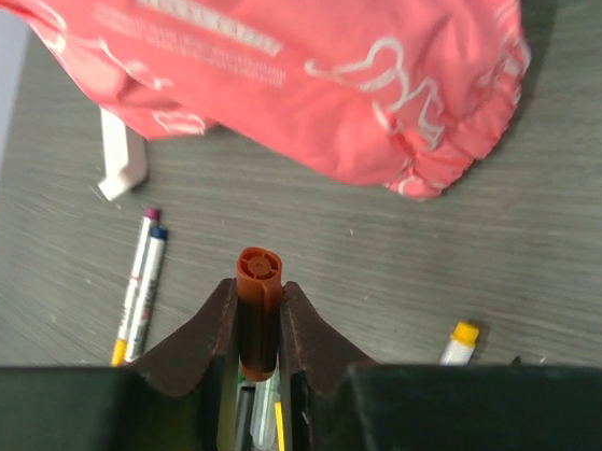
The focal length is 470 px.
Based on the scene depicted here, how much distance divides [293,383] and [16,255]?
0.524 metres

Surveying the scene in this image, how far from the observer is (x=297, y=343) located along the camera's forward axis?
0.090 m

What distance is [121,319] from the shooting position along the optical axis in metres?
0.355

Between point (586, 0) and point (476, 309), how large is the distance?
132mm

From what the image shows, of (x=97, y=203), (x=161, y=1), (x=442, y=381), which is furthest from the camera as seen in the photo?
(x=97, y=203)

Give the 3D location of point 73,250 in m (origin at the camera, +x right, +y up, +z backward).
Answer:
(-0.211, -0.023, -0.415)

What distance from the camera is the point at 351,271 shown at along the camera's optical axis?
0.241 m

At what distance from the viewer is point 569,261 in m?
0.186

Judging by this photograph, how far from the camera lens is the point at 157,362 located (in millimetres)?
79

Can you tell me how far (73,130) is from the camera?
1.471 ft

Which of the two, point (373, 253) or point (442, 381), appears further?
point (373, 253)

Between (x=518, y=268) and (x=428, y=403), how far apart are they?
18.1 cm

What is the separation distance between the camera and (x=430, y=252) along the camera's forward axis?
0.218 meters

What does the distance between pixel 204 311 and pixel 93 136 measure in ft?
1.218

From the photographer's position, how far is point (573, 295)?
18.3 cm

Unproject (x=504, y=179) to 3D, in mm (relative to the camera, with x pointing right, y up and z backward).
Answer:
(86, 20, -204)

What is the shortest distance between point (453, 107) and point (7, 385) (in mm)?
164

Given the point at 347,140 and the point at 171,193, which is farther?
the point at 171,193

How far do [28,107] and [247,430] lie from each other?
0.473m

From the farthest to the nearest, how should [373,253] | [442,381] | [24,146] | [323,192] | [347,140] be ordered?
[24,146] > [323,192] > [373,253] > [347,140] > [442,381]

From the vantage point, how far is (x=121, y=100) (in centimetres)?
25.0

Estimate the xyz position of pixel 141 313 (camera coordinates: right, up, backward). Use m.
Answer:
(-0.115, -0.063, -0.326)
